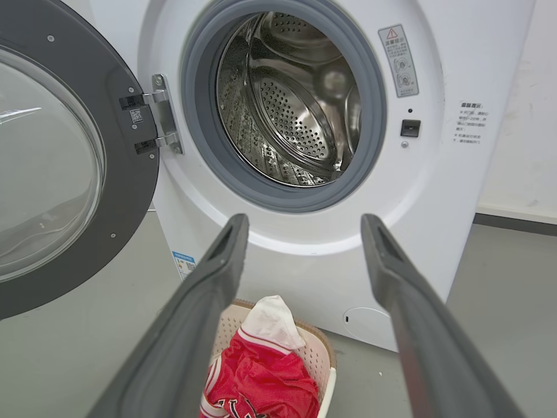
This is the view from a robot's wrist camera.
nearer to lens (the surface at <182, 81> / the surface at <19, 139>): the surface at <19, 139>
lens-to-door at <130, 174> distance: 19.5 inches
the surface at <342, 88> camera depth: 28.9 inches
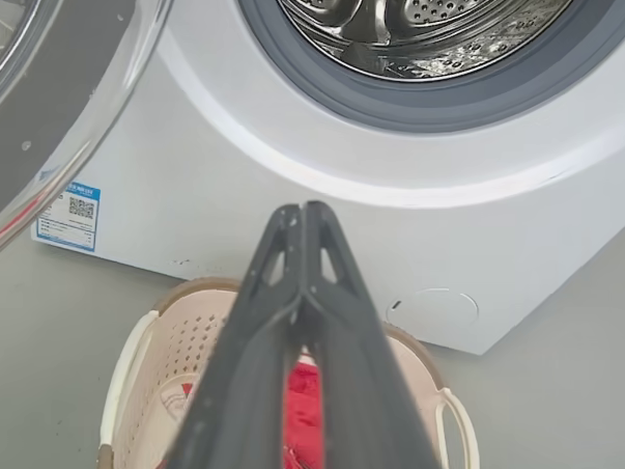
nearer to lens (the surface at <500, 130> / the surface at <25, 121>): the surface at <25, 121>
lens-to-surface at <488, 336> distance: 27.2 inches
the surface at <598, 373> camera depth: 32.5 inches
